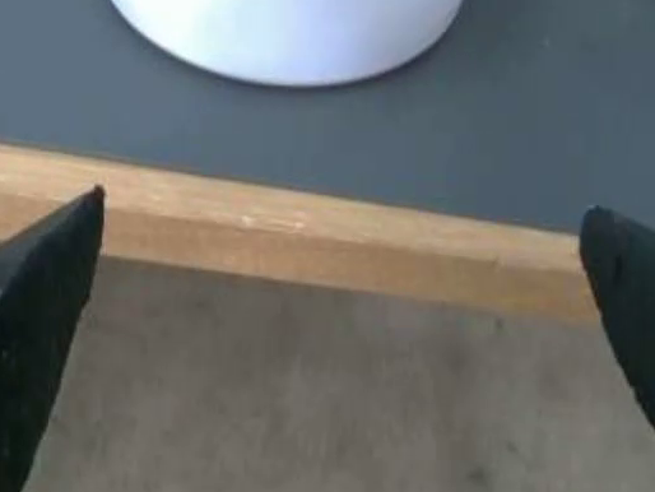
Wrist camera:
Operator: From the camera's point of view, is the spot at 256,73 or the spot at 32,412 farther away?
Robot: spot at 256,73
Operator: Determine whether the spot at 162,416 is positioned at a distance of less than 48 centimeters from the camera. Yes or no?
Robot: no
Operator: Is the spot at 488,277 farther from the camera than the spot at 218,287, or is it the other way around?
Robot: spot at 218,287
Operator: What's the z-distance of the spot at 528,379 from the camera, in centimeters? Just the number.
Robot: 119.6
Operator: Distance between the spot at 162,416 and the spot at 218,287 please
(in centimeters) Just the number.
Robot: 24.0
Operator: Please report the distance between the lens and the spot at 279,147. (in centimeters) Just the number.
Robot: 25.8
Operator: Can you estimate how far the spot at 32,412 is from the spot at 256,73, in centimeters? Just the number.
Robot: 19.0
